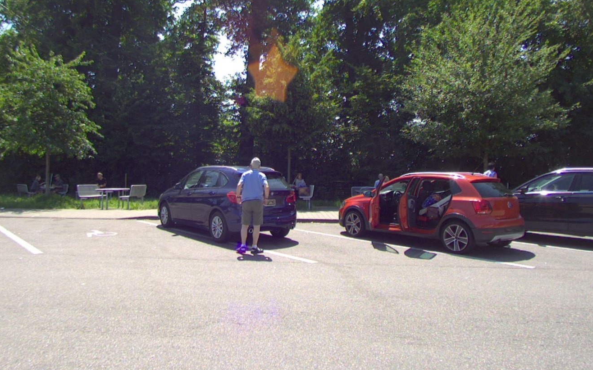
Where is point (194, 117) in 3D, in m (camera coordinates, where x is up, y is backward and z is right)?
(4.08, -27.23, -6.38)

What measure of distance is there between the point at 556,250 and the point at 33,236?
412 inches

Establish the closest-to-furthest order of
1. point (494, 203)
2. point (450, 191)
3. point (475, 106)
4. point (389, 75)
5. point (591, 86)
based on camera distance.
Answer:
point (494, 203) < point (450, 191) < point (475, 106) < point (591, 86) < point (389, 75)

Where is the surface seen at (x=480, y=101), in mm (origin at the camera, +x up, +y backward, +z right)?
(2974, -17273, 6617)

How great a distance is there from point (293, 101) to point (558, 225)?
10364 mm

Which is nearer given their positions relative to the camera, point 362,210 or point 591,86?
point 362,210

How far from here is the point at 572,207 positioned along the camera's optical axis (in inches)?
397

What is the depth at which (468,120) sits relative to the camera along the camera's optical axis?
18.3 meters

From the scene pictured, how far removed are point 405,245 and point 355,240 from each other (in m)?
1.07

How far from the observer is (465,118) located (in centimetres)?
1858

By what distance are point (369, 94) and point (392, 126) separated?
230cm

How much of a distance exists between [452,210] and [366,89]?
1804 cm

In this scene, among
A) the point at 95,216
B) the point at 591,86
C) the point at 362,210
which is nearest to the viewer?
the point at 362,210

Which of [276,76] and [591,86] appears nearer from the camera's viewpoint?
[276,76]

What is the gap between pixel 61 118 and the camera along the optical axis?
16.8 meters

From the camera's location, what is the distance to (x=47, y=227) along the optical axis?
10675 mm

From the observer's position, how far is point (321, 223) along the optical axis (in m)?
12.7

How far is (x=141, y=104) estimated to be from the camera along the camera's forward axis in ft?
84.8

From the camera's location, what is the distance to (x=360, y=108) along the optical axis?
25.8 metres

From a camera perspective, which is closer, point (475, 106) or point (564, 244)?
point (564, 244)

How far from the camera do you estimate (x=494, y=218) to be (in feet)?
28.0

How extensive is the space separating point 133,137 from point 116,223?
582 inches

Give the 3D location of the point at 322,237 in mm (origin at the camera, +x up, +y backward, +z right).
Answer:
(-1128, -10151, 546)
